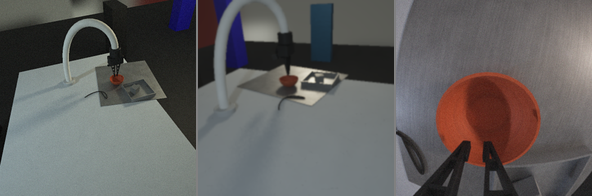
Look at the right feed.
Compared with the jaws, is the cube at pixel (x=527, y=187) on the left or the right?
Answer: To bring the tool in line with the cube at pixel (x=527, y=187), nudge it right.
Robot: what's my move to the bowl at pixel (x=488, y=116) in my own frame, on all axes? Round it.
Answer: My fingers reach the bowl at pixel (x=488, y=116) once I move 1 cm right, 0 cm up and 6 cm forward.
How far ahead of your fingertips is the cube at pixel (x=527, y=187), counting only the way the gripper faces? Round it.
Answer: The axial distance from the jaws to the cube at pixel (x=527, y=187) is 4 cm.
